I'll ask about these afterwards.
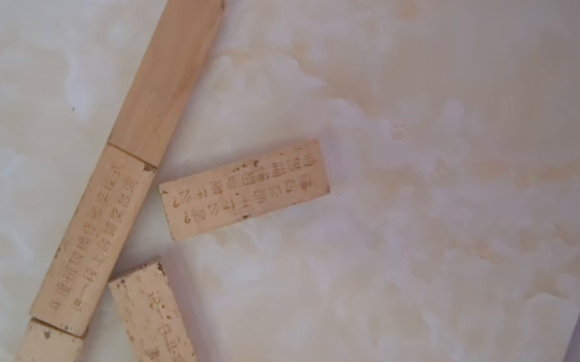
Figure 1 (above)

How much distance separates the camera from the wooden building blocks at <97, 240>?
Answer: 0.165 m
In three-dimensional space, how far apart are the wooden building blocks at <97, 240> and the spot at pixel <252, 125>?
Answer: 0.088 m
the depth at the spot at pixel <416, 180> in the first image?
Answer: 0.233 m
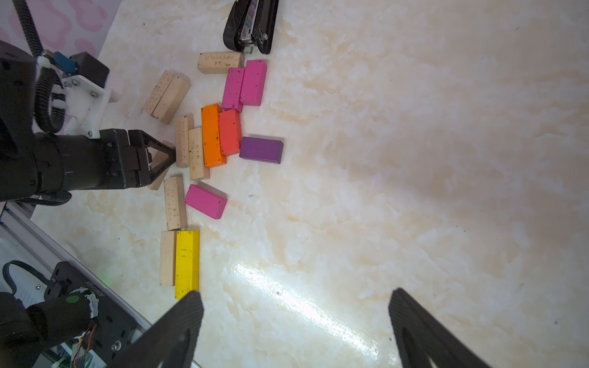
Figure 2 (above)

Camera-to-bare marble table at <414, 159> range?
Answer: 0.252 m
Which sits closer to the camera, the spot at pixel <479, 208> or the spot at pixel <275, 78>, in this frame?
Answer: the spot at pixel <479, 208>
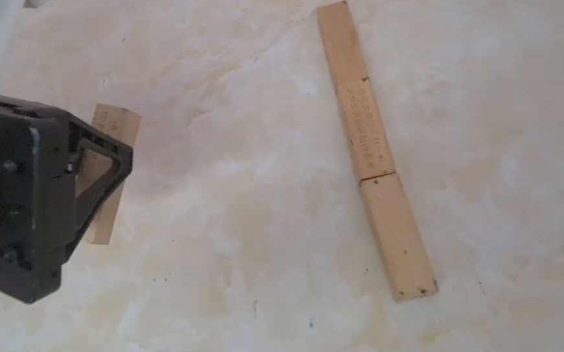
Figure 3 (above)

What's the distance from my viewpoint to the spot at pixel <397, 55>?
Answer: 0.367 m
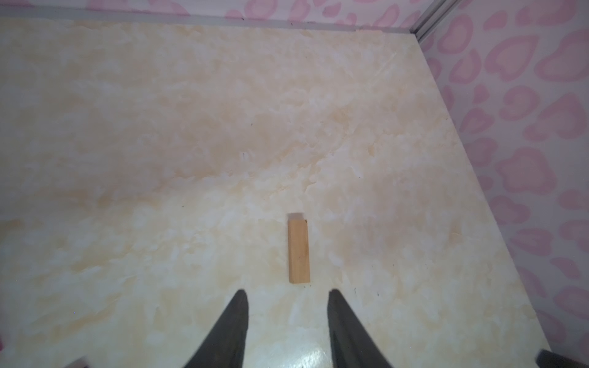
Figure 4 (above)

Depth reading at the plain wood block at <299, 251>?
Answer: 0.271 m
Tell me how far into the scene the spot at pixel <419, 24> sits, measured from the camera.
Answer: 0.495 m
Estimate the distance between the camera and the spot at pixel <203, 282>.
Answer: 0.243 m
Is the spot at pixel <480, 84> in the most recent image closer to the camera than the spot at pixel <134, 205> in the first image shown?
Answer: no
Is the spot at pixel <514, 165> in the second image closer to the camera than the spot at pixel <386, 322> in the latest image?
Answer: yes
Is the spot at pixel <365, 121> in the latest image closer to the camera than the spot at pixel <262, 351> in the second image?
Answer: no
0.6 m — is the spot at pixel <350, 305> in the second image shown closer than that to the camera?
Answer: yes
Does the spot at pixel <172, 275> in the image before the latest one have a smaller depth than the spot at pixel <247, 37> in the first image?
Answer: no
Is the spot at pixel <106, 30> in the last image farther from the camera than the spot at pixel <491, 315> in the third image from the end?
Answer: yes
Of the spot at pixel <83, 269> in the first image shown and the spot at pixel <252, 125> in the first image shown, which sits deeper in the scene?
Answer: the spot at pixel <252, 125> in the first image shown
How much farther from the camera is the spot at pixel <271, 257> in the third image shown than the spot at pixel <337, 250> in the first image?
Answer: 0.094 m
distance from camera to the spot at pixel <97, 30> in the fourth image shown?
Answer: 0.278 m
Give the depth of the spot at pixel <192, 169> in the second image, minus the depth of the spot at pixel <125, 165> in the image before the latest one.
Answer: 0.083 m
